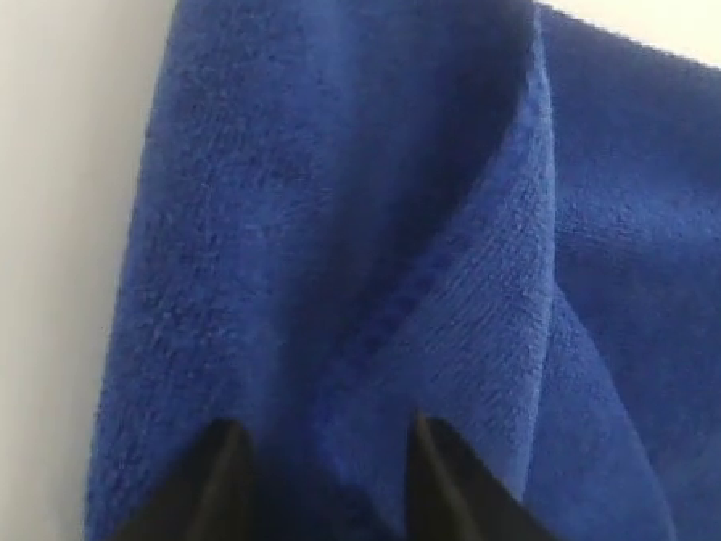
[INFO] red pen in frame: no
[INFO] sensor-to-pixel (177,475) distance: 3.8 inches
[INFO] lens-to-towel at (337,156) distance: 5.1 inches
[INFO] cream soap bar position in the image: no cream soap bar in this image
